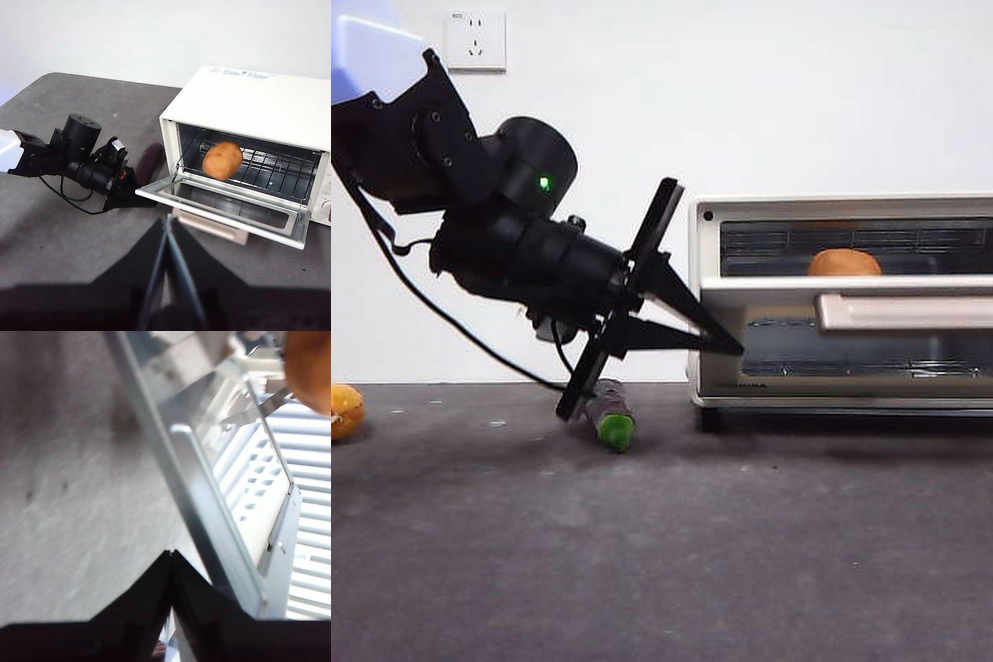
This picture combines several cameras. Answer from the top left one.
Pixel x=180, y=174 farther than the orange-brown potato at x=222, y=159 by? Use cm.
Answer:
11.4
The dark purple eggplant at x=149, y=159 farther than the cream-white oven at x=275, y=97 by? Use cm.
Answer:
16.2
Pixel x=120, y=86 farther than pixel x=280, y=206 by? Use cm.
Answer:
46.8
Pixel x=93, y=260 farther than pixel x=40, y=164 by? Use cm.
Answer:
8.5
